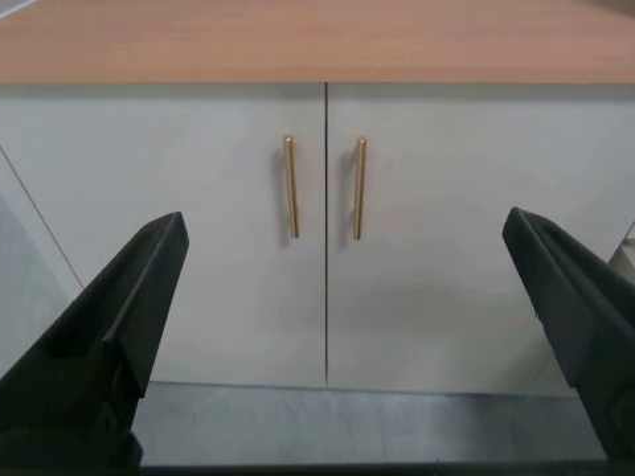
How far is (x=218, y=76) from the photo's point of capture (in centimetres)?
44.3

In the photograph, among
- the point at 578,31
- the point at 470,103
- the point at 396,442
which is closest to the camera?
the point at 470,103

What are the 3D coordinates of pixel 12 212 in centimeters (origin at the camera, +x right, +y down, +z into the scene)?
(-42.2, -3.6, 59.6)

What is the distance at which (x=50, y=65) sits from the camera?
1.467 ft

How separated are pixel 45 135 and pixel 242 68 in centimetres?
26.3

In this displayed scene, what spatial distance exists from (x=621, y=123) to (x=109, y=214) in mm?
646

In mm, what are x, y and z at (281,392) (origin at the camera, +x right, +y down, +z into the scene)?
(-90, 378, 1060)

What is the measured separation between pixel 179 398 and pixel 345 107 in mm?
856

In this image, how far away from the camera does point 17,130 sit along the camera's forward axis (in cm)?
50.9

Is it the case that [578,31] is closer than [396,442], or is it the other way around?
[578,31]

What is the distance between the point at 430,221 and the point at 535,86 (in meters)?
0.210

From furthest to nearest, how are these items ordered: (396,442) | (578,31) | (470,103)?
(396,442), (578,31), (470,103)

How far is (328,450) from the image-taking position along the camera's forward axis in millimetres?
961

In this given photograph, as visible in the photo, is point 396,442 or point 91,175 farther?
point 396,442

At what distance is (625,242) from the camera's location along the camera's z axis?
0.652 meters

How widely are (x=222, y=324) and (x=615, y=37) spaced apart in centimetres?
70.7

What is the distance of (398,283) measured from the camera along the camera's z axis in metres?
0.694

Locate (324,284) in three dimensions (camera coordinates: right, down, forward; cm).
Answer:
(1.1, 7.6, 70.1)

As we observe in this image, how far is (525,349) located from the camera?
0.815 metres

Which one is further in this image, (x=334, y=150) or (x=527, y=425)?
(x=527, y=425)

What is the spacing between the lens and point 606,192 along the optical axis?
557 millimetres

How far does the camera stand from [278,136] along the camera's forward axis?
1.675ft

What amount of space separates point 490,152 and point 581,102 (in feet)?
0.341
